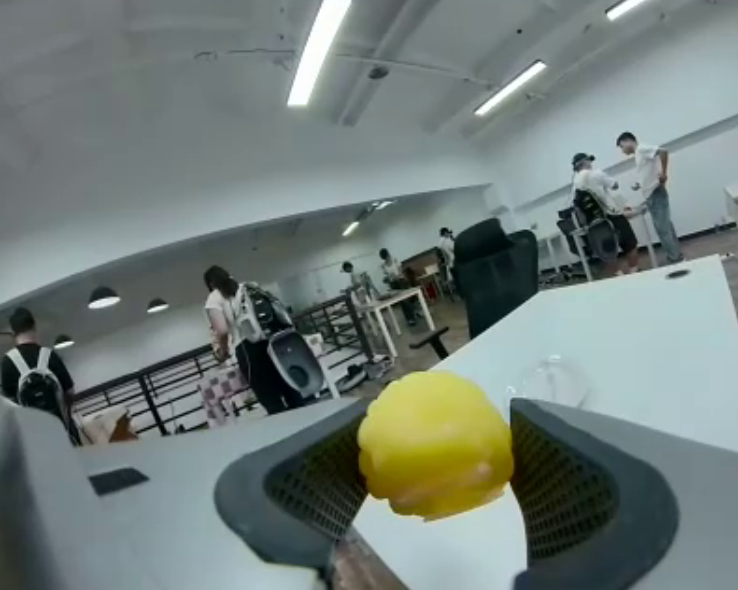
<question>Need depth of the spot at <324, 226> from the camera.
Options: 6.6 meters | 12.1 meters | 3.5 meters</question>
<answer>6.6 meters</answer>
<question>the spot at <557, 148> or the spot at <296, 269> nearer to camera
Options: the spot at <557, 148> | the spot at <296, 269></question>
<answer>the spot at <557, 148></answer>
<question>Give me the depth of the spot at <643, 114>.
Options: 2.2 meters | 4.7 meters | 1.0 meters | 10.1 meters</question>
<answer>2.2 meters</answer>
<question>Distance, the spot at <643, 114> to the spot at <320, 131>?
Options: 4.7 meters | 2.8 meters</question>
<answer>4.7 meters</answer>
<question>Give me the range from the camera to the spot at <533, 88>.
Options: 2.2 meters | 3.2 meters</question>
<answer>3.2 meters</answer>
<question>What depth does the camera see the spot at <320, 131> at?
Options: 1.9 meters | 1.0 meters | 3.9 meters</question>
<answer>3.9 meters</answer>
<question>From the camera, how far is the spot at <268, 275>?
Options: 6.1 meters | 16.2 meters | 9.9 meters</question>
<answer>6.1 meters</answer>
